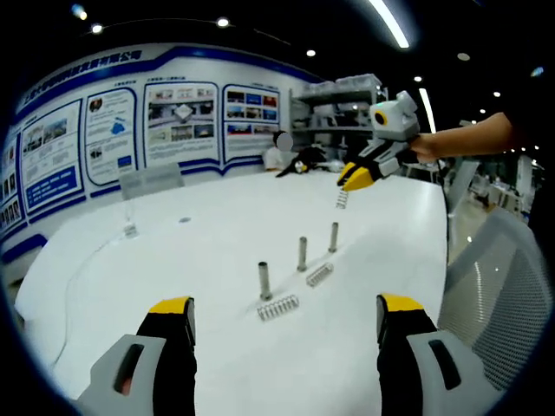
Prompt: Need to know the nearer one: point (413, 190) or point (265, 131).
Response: point (413, 190)

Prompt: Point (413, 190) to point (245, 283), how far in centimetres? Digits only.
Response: 105.3

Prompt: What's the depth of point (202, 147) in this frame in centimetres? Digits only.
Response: 200.3

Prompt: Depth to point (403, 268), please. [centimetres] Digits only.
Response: 26.9

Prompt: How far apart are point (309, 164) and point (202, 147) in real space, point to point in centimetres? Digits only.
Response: 141.8

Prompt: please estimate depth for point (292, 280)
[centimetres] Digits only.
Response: 26.7

